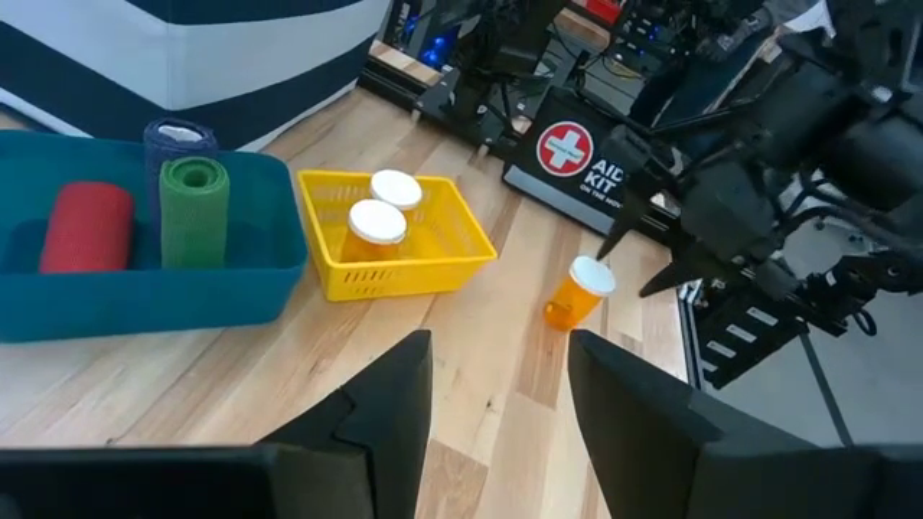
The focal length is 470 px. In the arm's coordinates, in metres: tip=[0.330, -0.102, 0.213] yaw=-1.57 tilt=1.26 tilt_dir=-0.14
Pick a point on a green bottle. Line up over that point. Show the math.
Green bottle: pixel (193, 212)
Spot straight below the gripper: below the picture
Error right in the picture: about -0.131 m
Error up in the picture: about 0.157 m
Picture right, in the arm's axes = (cos(yaw), sin(yaw)) = (cos(-1.57), sin(-1.57)) = (0.001, -1.000)
Picture up, in the arm's axes = (-sin(yaw), cos(yaw)) = (1.000, 0.001)
Move = error right * picture right + error up * picture up = -0.131 * (0.001, -1.000) + 0.157 * (1.000, 0.001) = (0.157, 0.131) m
Goal = tip + move = (0.330, -0.102) + (0.157, 0.131) = (0.487, 0.029) m
Length of the move = sqrt(0.157^2 + 0.131^2) = 0.204 m
Lined up already (within 0.02 m)? 0.204 >= 0.02, so no
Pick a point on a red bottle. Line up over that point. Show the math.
Red bottle: pixel (87, 228)
Spot straight below the gripper: below the picture
Error right in the picture: about -0.201 m
Error up in the picture: about 0.172 m
Picture right, in the arm's axes = (cos(yaw), sin(yaw)) = (cos(-1.57), sin(-1.57)) = (0.001, -1.000)
Picture up, in the arm's axes = (-sin(yaw), cos(yaw)) = (1.000, 0.001)
Move = error right * picture right + error up * picture up = -0.201 * (0.001, -1.000) + 0.172 * (1.000, 0.001) = (0.172, 0.201) m
Goal = tip + move = (0.330, -0.102) + (0.172, 0.201) = (0.502, 0.099) m
Length of the move = sqrt(0.172^2 + 0.201^2) = 0.265 m
Lined up already (within 0.02 m)? 0.265 >= 0.02, so no
